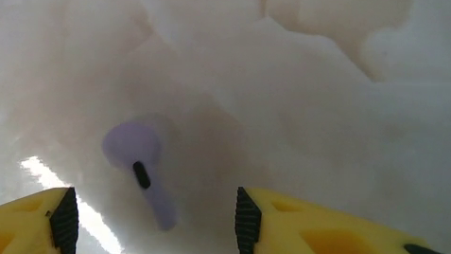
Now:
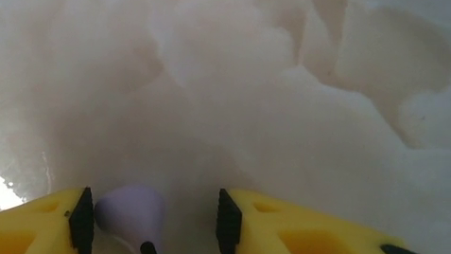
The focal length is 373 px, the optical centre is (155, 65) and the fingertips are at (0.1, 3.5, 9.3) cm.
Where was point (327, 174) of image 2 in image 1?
[300, 110]
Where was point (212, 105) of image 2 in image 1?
[195, 57]
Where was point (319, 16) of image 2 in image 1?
out of view
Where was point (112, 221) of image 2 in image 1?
[114, 155]
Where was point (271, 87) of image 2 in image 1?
[244, 37]
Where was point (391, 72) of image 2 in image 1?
[351, 15]
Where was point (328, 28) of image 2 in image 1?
out of view
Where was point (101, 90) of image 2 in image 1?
[106, 52]
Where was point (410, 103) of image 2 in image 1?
[371, 41]
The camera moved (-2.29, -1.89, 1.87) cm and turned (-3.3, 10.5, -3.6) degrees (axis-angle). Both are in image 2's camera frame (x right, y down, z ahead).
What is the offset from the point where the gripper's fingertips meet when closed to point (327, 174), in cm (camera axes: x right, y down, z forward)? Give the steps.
Match in image 1: (300, 110)
Lens distortion: small
Without the rotation = (300, 110) rotated by (3.3, -10.5, 3.6) degrees = (223, 93)
Disparity in x = 223 - 327 = -104 px
Pixels from centre = 223 - 155 = 68 px
Depth = (focal length × move right - pixels from centre × move ahead) / disparity = (373 × (-2.29) - 68 × 1.87) / (-104) = (-854.17 - 127.16) / (-104) = -981.33 / (-104) = 9.4 cm
Right of the camera = (x - centre x) × depth / focal length = (327 - 155) × 9.4 / 373 = 4.3 cm
Down from the camera = (y - centre y) × depth / focal length = (174 - 65) × 9.4 / 373 = 2.7 cm
From the fingertips = (right, down, depth) - fingertips = (4.3, 2.7, 9.4) - (0.1, 3.5, 9.3) = (4.2, -0.8, 0.1) cm
Would the fingertips close on that exact spot? maybe
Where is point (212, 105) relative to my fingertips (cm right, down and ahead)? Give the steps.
Match in image 1: (195, 57)
Lens distortion: small
Without the rotation = (195, 57) rotated by (3.3, -10.5, 3.6) degrees = (128, 36)
Disparity in x = 128 - 212 = -84 px
Pixels from centre = 128 - 155 = -27 px
Depth = (focal length × move right - pixels from centre × move ahead) / disparity = (373 × (-2.29) - (-27) × 1.87) / (-84) = (-854.17 - (-50.49)) / (-84) = -803.68 / (-84) = 9.6 cm
Right of the camera = (x - centre x) × depth / focal length = (212 - 155) × 9.6 / 373 = 1.5 cm
Down from the camera = (y - centre y) × depth / focal length = (105 - 65) × 9.6 / 373 = 1.0 cm
From the fingertips = (right, down, depth) - fingertips = (1.5, 1.0, 9.6) - (0.1, 3.5, 9.3) = (1.4, -2.5, 0.3) cm
Would the fingertips close on that exact spot? no
